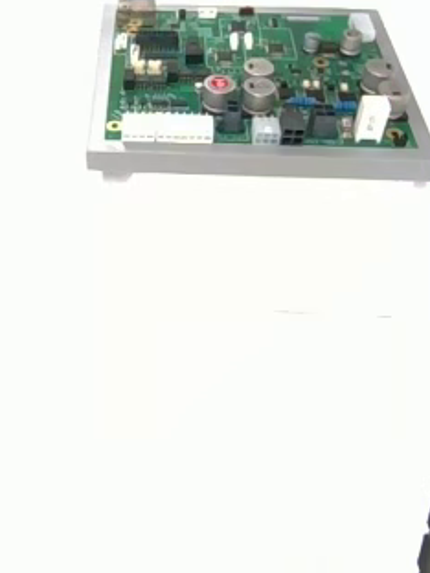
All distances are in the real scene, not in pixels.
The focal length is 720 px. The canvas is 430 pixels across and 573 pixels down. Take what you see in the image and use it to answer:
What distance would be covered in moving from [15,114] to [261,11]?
259mm

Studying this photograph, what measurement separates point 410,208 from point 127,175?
17.4cm

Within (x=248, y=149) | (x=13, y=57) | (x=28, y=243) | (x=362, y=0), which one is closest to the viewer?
(x=248, y=149)

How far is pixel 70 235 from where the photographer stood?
55.1 centimetres

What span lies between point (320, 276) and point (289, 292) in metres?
0.026

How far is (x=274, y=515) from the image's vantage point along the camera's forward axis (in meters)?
0.438

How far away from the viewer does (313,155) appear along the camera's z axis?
39.8 centimetres

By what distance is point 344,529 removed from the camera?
43.8cm

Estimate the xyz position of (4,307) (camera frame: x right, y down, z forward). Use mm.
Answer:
(-149, 15, 503)

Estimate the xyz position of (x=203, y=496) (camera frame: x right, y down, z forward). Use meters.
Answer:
(-0.008, 0.121, 0.439)

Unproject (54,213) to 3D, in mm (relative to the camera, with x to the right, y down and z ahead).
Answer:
(-128, -58, 563)

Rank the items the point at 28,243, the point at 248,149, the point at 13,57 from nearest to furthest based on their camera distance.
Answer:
1. the point at 248,149
2. the point at 28,243
3. the point at 13,57

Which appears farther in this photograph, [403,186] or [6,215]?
[6,215]

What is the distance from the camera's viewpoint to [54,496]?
42.7cm

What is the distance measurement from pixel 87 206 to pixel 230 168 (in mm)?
206

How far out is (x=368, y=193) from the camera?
441 millimetres

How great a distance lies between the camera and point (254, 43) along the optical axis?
0.468 m

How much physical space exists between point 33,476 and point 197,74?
264 millimetres

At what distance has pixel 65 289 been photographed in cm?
51.9

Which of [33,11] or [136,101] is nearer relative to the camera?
[136,101]

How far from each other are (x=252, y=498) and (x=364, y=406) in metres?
0.099

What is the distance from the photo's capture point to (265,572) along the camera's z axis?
41.8 cm

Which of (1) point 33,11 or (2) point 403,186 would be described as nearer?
(2) point 403,186
